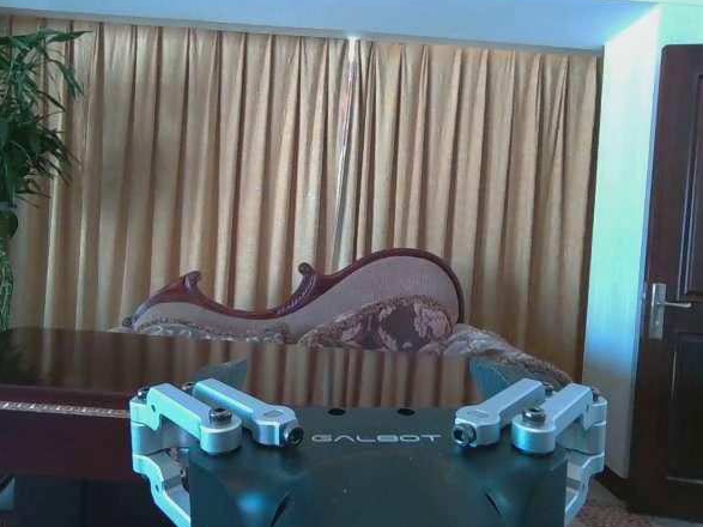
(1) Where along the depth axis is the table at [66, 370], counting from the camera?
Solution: About 0.85 meters from the camera.
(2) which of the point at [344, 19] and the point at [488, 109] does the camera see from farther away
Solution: The point at [488, 109] is further.
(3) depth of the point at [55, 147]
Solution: Maybe 2.35 meters.
